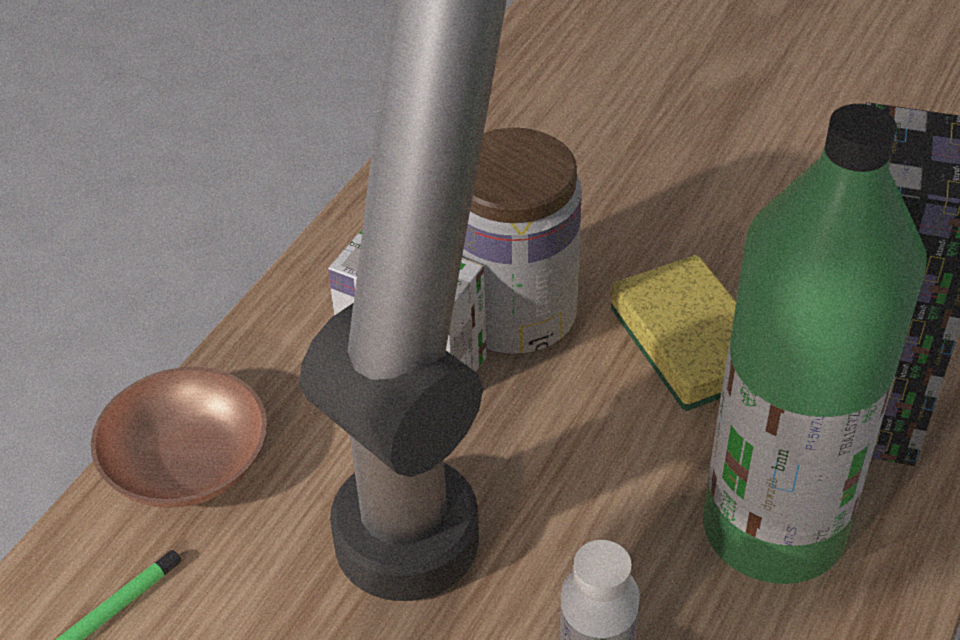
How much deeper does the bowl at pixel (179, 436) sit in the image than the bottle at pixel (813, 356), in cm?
22.6
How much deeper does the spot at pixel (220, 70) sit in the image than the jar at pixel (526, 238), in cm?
177.6
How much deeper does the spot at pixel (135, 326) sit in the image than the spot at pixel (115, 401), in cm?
129.7
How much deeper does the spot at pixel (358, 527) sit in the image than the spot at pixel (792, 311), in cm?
14.9
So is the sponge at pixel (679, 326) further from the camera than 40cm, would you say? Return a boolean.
True
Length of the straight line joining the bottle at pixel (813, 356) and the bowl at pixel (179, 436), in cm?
42.9
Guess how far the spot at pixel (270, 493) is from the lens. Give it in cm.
89.2
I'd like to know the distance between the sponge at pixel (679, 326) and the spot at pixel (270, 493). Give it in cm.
29.2
